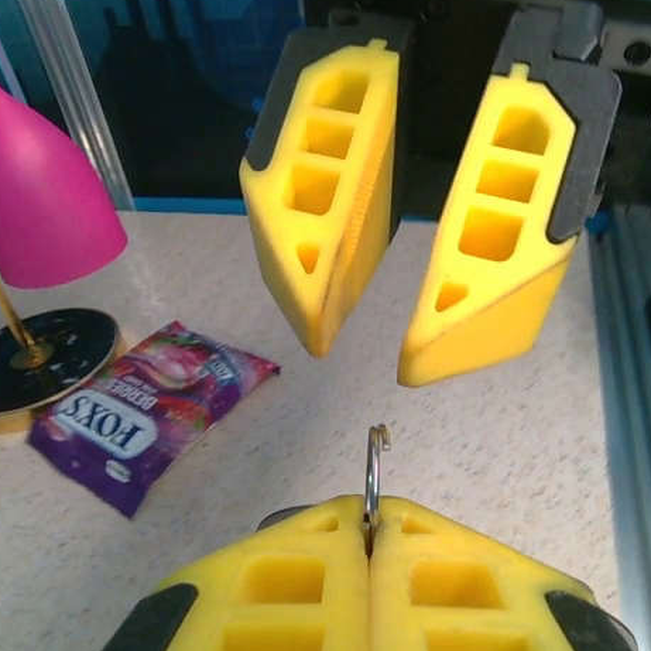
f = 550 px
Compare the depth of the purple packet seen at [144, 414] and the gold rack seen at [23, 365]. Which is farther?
gold rack
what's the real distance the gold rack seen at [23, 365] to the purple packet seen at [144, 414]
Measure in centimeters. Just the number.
16.5
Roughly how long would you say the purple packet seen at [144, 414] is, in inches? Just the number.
6.0
